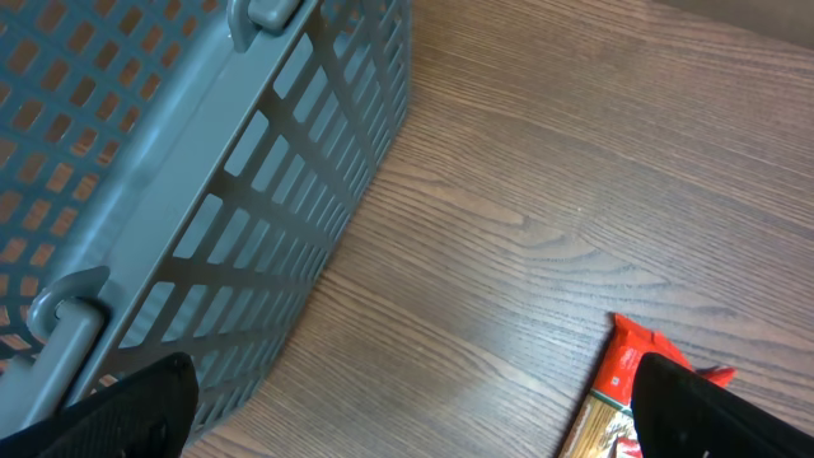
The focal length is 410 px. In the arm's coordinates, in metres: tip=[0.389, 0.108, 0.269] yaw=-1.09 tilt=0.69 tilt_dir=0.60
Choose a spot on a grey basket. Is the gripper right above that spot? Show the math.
Grey basket: pixel (201, 115)
Where the gripper would land: (437, 340)
Offset right in the picture ~ -0.060 m
Offset up in the picture ~ 0.069 m
Picture right, in the arm's axes = (cos(yaw), sin(yaw)) = (cos(-1.09), sin(-1.09)) = (0.462, -0.887)
Picture up, in the arm's axes = (-sin(yaw), cos(yaw)) = (0.887, 0.462)
Move = offset right * picture right + offset up * picture up = -0.060 * (0.462, -0.887) + 0.069 * (0.887, 0.462) = (0.033, 0.085) m
Goal = tip + move = (0.389, 0.108) + (0.033, 0.085) = (0.422, 0.193) m
Length of the move = sqrt(0.033**2 + 0.085**2) = 0.091 m
Lined up (within 0.02 m)? 0.091 >= 0.02, so no
